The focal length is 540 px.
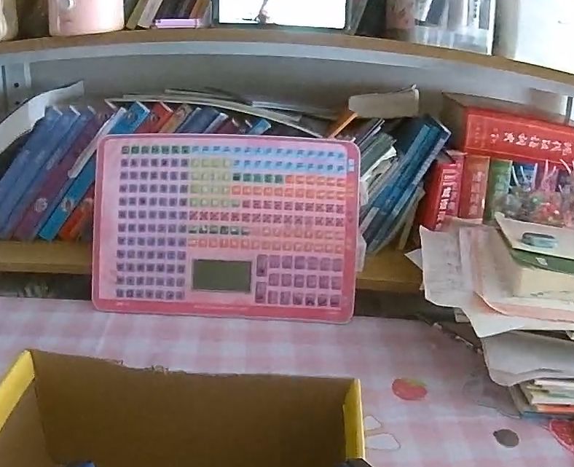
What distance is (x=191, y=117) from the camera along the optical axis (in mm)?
676

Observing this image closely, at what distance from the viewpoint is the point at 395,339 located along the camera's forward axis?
0.628 metres

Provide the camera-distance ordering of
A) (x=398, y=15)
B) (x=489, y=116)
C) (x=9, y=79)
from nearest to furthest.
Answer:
(x=398, y=15) → (x=489, y=116) → (x=9, y=79)

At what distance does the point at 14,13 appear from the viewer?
582 millimetres

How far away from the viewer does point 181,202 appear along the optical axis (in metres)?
0.646

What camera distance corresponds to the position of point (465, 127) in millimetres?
708

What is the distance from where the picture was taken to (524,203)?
2.296ft

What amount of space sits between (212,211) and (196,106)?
0.142 meters

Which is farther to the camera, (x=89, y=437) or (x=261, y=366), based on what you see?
(x=261, y=366)

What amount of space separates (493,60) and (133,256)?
0.486 meters

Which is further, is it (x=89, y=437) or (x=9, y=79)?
(x=9, y=79)

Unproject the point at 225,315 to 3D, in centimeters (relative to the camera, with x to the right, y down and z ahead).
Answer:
(-7.4, 9.7, 64.3)

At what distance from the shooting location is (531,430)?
48.8 cm

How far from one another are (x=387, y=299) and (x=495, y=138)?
0.274 m

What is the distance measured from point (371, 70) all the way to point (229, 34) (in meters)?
0.281

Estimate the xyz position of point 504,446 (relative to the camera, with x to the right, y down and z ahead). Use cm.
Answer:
(21.5, 19.3, 46.5)

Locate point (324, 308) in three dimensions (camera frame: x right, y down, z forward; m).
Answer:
(0.045, 0.089, 0.649)

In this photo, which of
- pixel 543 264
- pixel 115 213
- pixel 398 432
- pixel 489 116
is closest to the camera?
pixel 398 432

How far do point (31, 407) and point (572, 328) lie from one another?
0.492 metres

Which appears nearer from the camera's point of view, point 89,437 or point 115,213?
point 89,437

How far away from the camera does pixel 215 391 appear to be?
36.0cm

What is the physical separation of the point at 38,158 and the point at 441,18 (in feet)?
1.775

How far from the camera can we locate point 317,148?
0.657m
